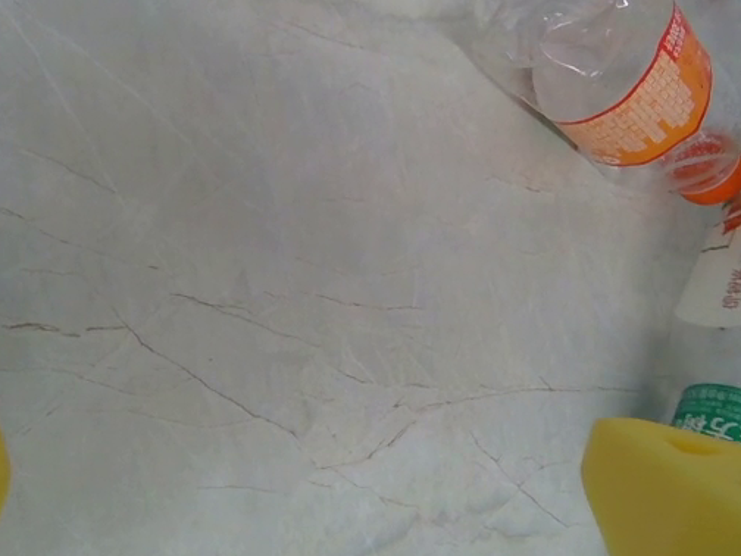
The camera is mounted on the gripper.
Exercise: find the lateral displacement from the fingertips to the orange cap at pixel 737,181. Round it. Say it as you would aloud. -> eight inches right
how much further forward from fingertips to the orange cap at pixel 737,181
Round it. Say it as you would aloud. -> seven inches
